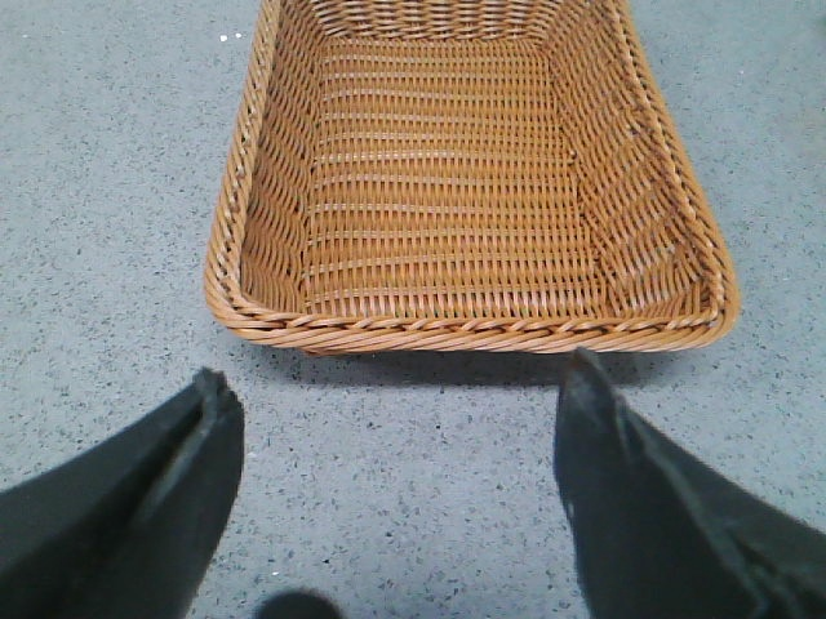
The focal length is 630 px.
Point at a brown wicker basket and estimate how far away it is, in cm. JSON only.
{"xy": [460, 174], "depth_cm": 40.2}
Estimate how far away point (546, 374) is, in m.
0.333
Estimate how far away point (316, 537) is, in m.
0.279
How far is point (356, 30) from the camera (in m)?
0.493
